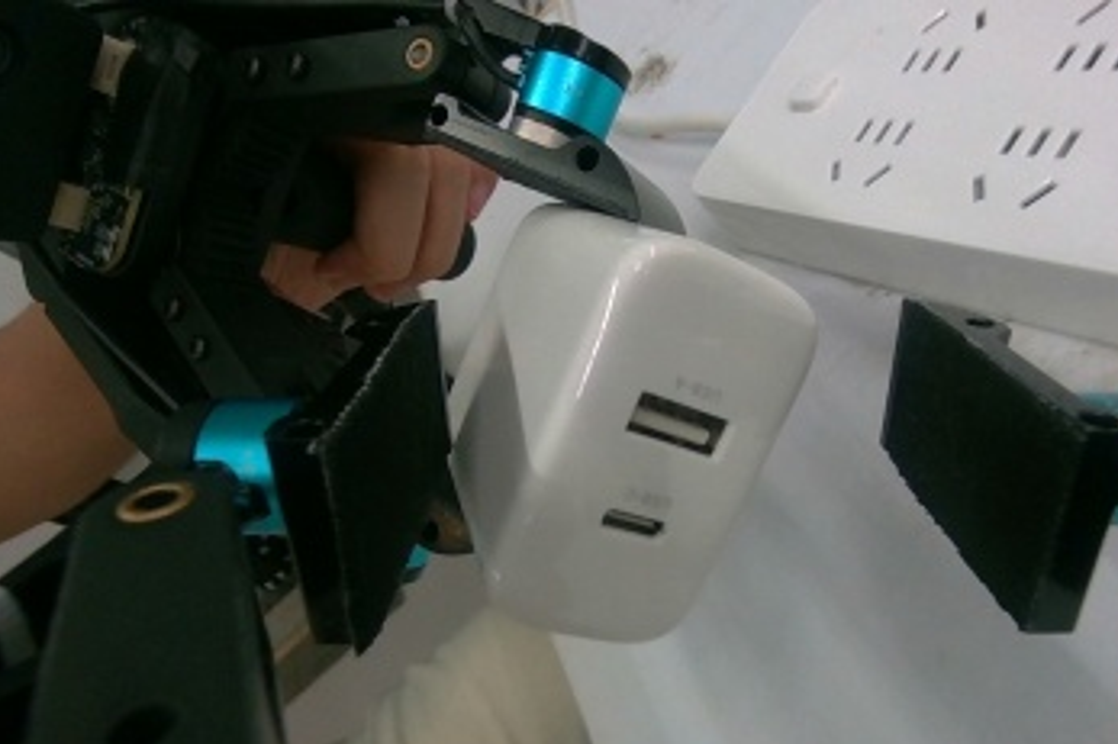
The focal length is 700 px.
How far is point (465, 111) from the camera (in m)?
0.121
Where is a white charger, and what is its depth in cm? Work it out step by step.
Location: (639, 362)
Opposite edges: (520, 618), (689, 238)
Apparent span = √((689 - 520)² + (618 - 238)²) = 416 px
True span ≈ 6.5 cm
Depth = focal length · true span / apparent span = 700 · 6.5 / 416 = 10.9 cm
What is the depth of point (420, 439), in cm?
9.7
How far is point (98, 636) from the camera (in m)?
0.052
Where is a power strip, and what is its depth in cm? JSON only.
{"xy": [1013, 156], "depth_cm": 16.3}
